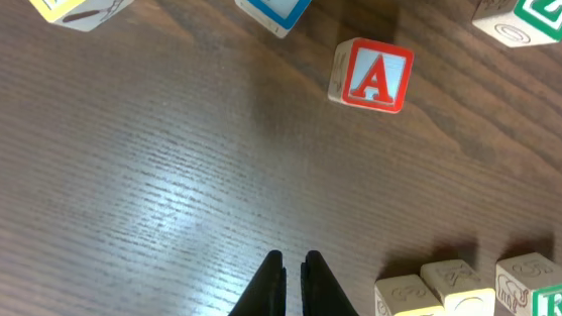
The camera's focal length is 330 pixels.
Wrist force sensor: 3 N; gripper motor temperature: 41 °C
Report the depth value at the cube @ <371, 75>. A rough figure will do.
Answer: Somewhere near 15 centimeters.
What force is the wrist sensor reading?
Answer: The wrist force sensor reads 3 N.
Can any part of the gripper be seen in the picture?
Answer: Yes, its dark fingertips.
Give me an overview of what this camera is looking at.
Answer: The camera looks down at a brown wooden surface with visible grain. Several small toy blocks with coloured trim are scattered around the edges of the view, and one near the top shows a red letter. Two dark gripper fingers poke in from the bottom.
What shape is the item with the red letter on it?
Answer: A cube.
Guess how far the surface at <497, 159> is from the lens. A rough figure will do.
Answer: 19 centimeters, roughly.
